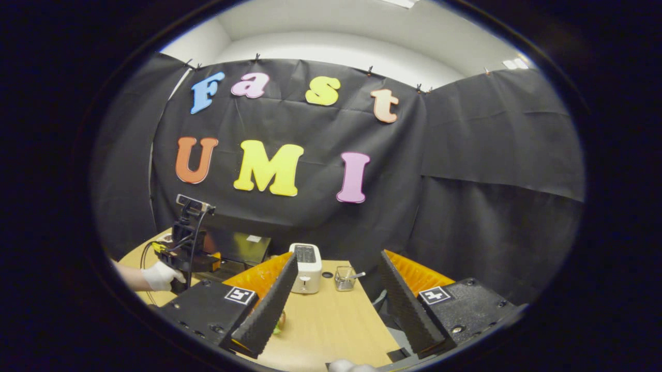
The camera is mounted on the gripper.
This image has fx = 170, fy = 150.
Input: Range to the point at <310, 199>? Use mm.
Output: 832 millimetres
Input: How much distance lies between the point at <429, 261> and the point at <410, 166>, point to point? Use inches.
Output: 25.4 inches
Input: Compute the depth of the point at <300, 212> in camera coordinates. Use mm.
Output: 822 millimetres
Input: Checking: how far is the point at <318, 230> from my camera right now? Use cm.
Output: 84.6 centimetres
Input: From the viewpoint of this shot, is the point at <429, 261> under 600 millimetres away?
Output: nope
